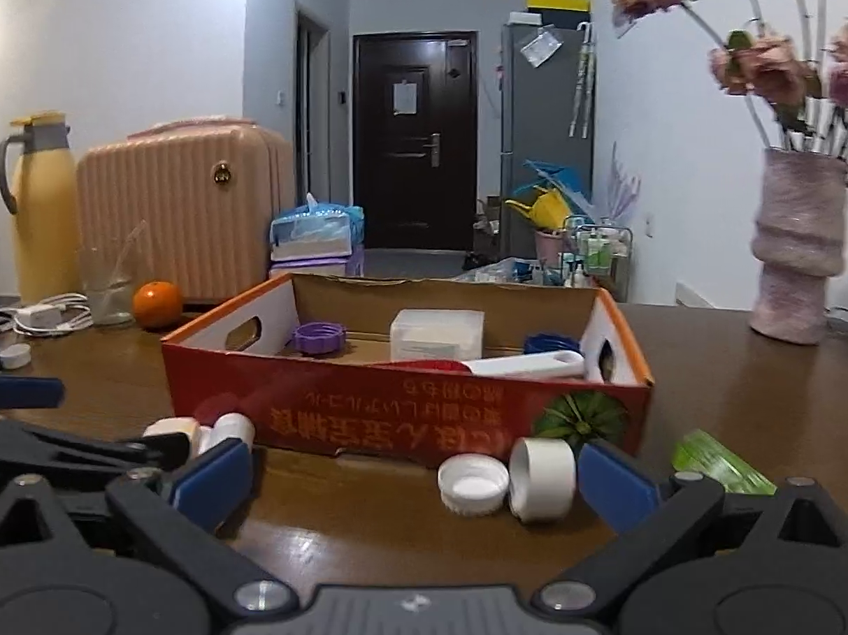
<question>hey, in this photo is the white screw cap at (472, 483) on the left or right side of the green bottle?</question>
<answer>left</answer>
<question>Which side of the image would the box at (401, 411) move toward on its way to the green bottle, the left or the right?</question>
<answer>right</answer>
<question>Would the gripper, opening to 2 centimeters, be too small for the white screw cap at (472, 483)?</question>
<answer>yes</answer>
